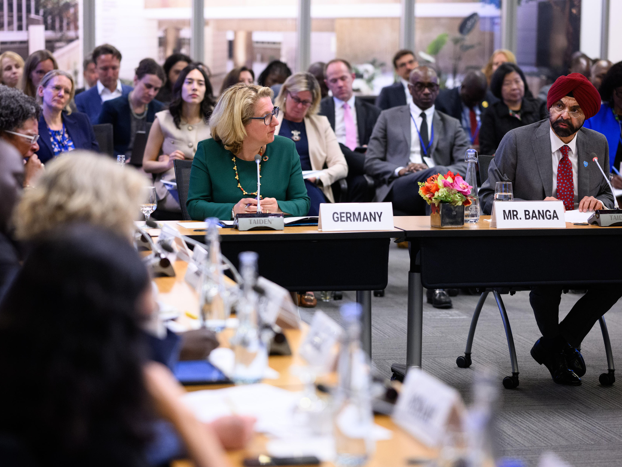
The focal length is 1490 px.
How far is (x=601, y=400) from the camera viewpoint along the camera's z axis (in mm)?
6264

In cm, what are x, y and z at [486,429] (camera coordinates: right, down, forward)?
(19, 22, 165)

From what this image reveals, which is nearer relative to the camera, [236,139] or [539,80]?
[236,139]

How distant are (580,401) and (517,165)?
4.65ft

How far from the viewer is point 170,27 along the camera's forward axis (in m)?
16.0

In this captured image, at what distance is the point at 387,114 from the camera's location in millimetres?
10845

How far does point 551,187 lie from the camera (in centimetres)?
710

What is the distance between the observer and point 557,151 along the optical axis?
7151mm

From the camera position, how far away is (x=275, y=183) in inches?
274

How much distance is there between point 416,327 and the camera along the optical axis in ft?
19.7

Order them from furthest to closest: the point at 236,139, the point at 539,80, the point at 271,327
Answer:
1. the point at 539,80
2. the point at 236,139
3. the point at 271,327

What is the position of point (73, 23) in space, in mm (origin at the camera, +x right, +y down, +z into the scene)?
(-2421, -2141, 15229)

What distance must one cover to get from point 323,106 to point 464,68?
5.26 metres

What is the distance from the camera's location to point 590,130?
738cm

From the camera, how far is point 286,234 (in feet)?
18.1

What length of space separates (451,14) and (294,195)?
33.8 ft

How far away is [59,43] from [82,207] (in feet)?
43.6

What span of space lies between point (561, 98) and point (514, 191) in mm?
535

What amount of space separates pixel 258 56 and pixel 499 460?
1473 cm

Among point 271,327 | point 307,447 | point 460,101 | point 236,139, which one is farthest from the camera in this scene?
point 460,101

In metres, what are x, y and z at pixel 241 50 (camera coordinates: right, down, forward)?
(-0.76, -2.02, 16.45)

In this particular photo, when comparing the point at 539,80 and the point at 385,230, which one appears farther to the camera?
the point at 539,80
